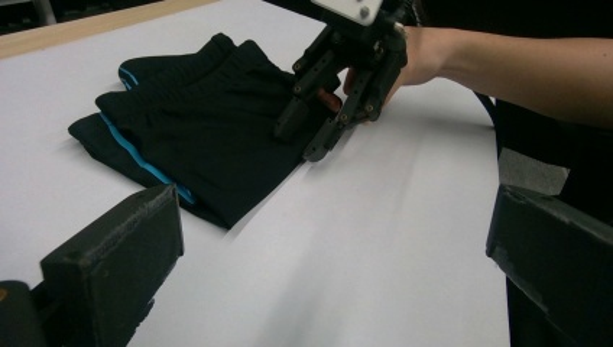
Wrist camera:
If you measured from the camera, would pixel <308, 232> or pixel <476, 38> be closer? Use a full sentence.
=> Of the two, pixel <308, 232> and pixel <476, 38>, the one nearest the camera is pixel <308, 232>.
Estimate the camera's range to the black garment located at <208, 123>. Use inches. Use a full sentence.
=> The depth of the black garment located at <208, 123> is 11.2 inches.
how far pixel <414, 281> from the black garment located at <208, 123>
Use inches. Use a full sentence.
=> The distance separating pixel <414, 281> and the black garment located at <208, 123> is roughly 8.4 inches.
Is pixel <321, 25> further back in the scene than pixel <116, 112>? Reply YES or NO.
=> YES
How far away does pixel <414, 281> sit from the point where this was shot (inches)? Use a full sentence.
=> Pixel <414, 281> appears at a camera distance of 8.9 inches.
Which one is less deep in the scene, pixel <433, 81> or pixel <201, 245>? Use a full sentence.
=> Measured from the camera, the closer of pixel <433, 81> and pixel <201, 245> is pixel <201, 245>.
